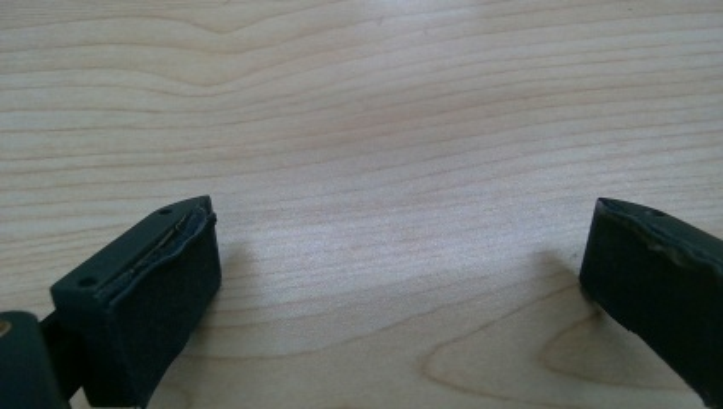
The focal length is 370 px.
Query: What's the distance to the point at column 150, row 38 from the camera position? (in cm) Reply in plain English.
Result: The point at column 150, row 38 has a depth from the camera of 13.8 centimetres.
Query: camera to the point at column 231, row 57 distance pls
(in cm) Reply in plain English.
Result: Along the camera's viewing axis, the point at column 231, row 57 is 13.4 centimetres out.
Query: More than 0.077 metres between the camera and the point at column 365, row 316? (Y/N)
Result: Y.
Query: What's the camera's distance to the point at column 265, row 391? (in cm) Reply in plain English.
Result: Looking through the camera, the point at column 265, row 391 is about 9.0 centimetres away.
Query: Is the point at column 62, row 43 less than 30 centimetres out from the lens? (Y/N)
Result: Y.
